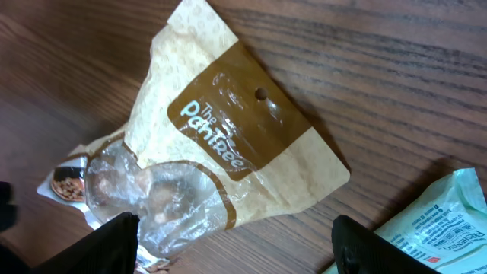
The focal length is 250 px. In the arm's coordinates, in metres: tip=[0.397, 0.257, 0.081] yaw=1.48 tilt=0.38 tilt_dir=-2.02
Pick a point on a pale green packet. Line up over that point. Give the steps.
Pale green packet: at (437, 230)
Spot straight below the gripper: (279, 161)
Gap right in the image ≈ 0.084 m
Gap up in the image ≈ -0.020 m
Image right, in the arm's axes = (cos(yaw), sin(yaw)) = (cos(1.48), sin(1.48)) = (0.091, 0.996)
Image up, in the arm's axes = (-sin(yaw), cos(yaw)) = (-0.996, 0.091)
Move = gap right × image right + gap up × image up = 0.084 × (0.091, 0.996) + (-0.020) × (-0.996, 0.091) = (0.028, 0.082) m
New position = tip + move = (0.397, 0.257) + (0.028, 0.082) = (0.425, 0.339) m
Length of the move = √(0.028² + 0.082²) = 0.087 m
Lined up before the move (within 0.02 m)? 0.087 ≥ 0.02, so no
